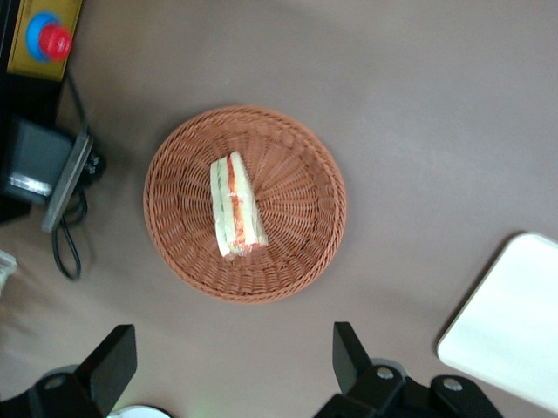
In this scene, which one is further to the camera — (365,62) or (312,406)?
(312,406)

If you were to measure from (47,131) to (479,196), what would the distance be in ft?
2.093

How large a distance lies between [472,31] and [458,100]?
0.090m

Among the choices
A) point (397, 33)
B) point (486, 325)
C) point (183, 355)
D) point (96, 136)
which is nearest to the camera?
point (397, 33)

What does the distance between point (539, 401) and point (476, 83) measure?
57.1 centimetres

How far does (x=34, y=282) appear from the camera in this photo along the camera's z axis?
600 millimetres

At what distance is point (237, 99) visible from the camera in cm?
49.9

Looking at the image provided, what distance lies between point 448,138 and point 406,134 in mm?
62

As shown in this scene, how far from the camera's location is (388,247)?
54.9cm

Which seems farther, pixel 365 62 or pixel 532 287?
pixel 532 287

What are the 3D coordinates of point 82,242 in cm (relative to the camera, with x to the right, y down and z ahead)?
(-34.0, 5.0, 57.4)

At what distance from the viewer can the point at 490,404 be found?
92 millimetres

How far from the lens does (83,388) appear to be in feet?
0.338

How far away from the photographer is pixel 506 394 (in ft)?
1.999

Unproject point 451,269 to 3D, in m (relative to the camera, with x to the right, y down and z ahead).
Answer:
(0.279, 0.092, 0.553)

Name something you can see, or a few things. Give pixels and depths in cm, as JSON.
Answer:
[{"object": "sandwich", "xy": [236, 205], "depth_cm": 44.2}, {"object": "cream-beige tray", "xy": [515, 330], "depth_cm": 57.3}, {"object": "round reddish-brown wicker basket", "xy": [296, 156], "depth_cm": 50.2}]

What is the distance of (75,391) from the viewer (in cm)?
9.6

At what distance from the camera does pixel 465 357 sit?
23.25 inches
